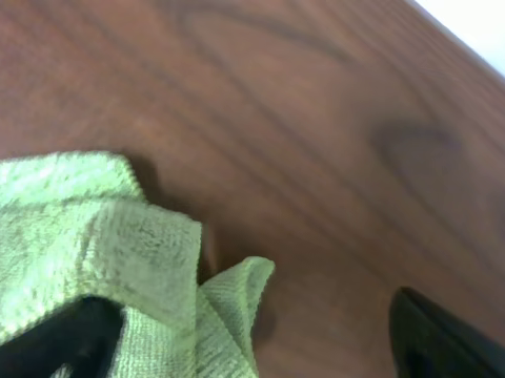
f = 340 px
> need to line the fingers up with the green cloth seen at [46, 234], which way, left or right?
Left.
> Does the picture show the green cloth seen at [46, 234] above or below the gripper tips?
Above.
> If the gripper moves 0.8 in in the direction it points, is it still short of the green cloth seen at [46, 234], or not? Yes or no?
Yes.
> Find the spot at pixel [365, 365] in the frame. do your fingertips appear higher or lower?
Higher.
